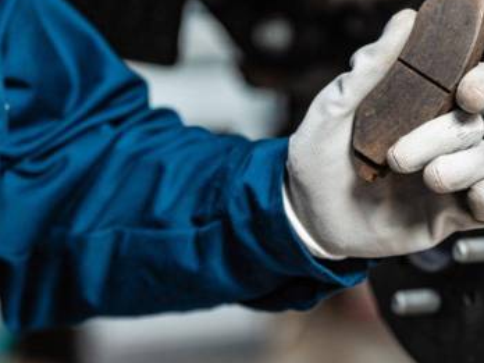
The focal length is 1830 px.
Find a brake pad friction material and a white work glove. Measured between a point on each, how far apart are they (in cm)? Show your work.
Brake pad friction material: pixel (426, 71), depth ≈ 113.4 cm
White work glove: pixel (417, 166), depth ≈ 115.0 cm
Gap across the image ≈ 6.0 cm
Depth gap = 115.0 - 113.4 = 1.6 cm
Distance = sqrt(gap across the image^2 + depth gap^2) = sqrt(6.0^2 + 1.6^2) = 6.2 cm
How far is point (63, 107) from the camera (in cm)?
148.1
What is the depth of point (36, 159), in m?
1.480
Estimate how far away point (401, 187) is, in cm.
123.6
